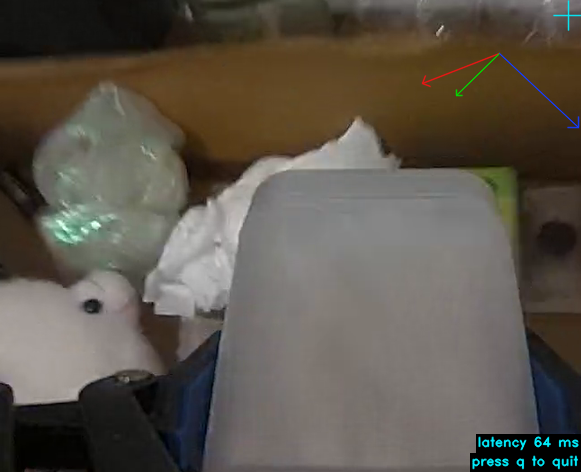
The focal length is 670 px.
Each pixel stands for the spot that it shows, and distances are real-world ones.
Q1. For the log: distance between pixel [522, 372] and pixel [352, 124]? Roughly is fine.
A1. Around 0.17 m.

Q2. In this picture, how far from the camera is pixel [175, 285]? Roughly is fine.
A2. Maybe 0.24 m.

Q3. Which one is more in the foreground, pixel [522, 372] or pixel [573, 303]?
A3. Pretty sure it's pixel [522, 372].

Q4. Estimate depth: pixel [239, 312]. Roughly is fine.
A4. About 0.12 m from the camera.

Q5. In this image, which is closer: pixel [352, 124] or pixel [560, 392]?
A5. Pixel [560, 392] is nearer the lens.

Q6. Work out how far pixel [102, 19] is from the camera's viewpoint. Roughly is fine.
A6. 0.31 m.

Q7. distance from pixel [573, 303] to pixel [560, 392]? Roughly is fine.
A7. Around 0.15 m.

